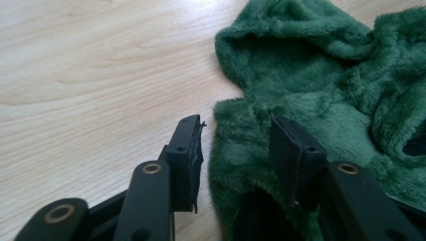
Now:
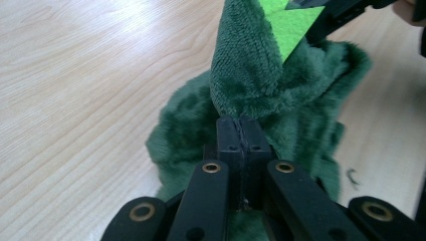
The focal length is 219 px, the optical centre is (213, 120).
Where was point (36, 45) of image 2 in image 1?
[175, 24]
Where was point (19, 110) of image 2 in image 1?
[150, 122]
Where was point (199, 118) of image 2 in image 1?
moved
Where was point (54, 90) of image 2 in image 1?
[197, 100]
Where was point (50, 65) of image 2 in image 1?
[192, 58]
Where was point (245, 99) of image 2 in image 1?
moved
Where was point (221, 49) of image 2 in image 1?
moved
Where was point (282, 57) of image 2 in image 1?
moved
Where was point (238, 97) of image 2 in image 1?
moved
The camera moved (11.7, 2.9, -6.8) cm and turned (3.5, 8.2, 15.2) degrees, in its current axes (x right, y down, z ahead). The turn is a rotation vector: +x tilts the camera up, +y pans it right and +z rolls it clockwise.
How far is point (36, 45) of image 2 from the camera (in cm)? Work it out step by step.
Match in image 1: (175, 24)
Lens distortion: small
With the camera's turn undone = (175, 24) rotated by (-3.5, -8.2, -15.2) degrees = (120, 53)
Parallax in x = 120 - 36 = 84 px
Pixels from centre = 120 - 213 = -93 px
Depth = (focal length * move right - pixels from centre * move ahead) / parallax = (219 * 11.7 - (-93) * (-6.8)) / 84 = (2562.3 - 632.4) / 84 = 1929.9 / 84 = 23.0 cm
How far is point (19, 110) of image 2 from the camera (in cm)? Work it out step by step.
Match in image 1: (150, 122)
Lens distortion: small
With the camera's turn undone = (150, 122) rotated by (-3.5, -8.2, -15.2) degrees = (119, 157)
Parallax in x = 119 - 19 = 100 px
Pixels from centre = 119 - 213 = -94 px
Depth = (focal length * move right - pixels from centre * move ahead) / parallax = (219 * 11.7 - (-94) * (-6.8)) / 100 = (2562.3 - 639.2) / 100 = 1923.1 / 100 = 19.2 cm
